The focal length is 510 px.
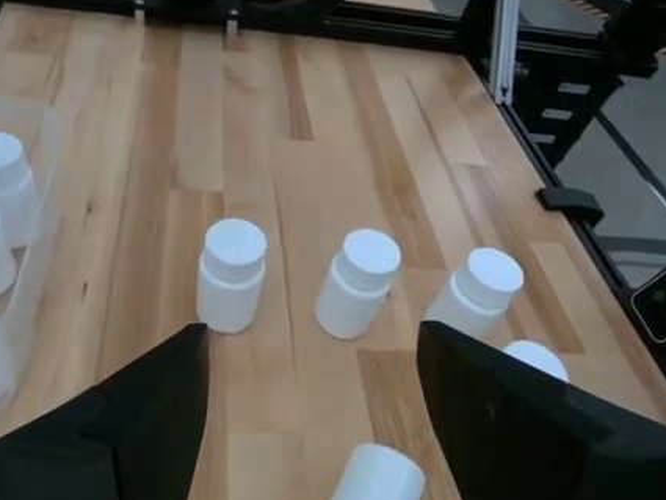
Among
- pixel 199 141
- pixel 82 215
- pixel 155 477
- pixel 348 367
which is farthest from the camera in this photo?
pixel 199 141

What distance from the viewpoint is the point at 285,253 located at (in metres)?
0.386

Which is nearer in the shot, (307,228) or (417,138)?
(307,228)

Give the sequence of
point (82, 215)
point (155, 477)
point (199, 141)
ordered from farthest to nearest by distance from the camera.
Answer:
point (199, 141) > point (82, 215) > point (155, 477)

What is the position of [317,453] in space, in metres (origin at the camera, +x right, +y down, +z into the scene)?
(-0.010, 0.117, 0.289)

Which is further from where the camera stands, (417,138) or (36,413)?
(417,138)

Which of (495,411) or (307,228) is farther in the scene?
(307,228)

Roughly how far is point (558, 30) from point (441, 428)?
78.0 centimetres

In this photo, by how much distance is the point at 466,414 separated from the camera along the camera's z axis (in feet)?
0.287

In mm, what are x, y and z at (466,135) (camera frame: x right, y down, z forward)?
(139, -121, 561)

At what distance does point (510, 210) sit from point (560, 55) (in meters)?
0.343

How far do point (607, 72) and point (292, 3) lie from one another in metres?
0.443

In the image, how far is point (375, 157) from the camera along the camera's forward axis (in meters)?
0.495

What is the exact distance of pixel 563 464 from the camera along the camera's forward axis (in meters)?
0.065

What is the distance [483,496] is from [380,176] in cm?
40.9

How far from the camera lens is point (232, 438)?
28.1cm

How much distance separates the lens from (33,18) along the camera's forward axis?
1.722 feet

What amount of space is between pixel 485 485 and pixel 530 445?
16 millimetres

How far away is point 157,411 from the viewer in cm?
6.8

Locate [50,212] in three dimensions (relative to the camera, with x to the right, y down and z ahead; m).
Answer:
(-0.200, -0.027, 0.338)

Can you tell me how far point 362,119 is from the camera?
1.754 ft

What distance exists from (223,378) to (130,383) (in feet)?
0.797

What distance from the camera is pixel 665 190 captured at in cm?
224.6
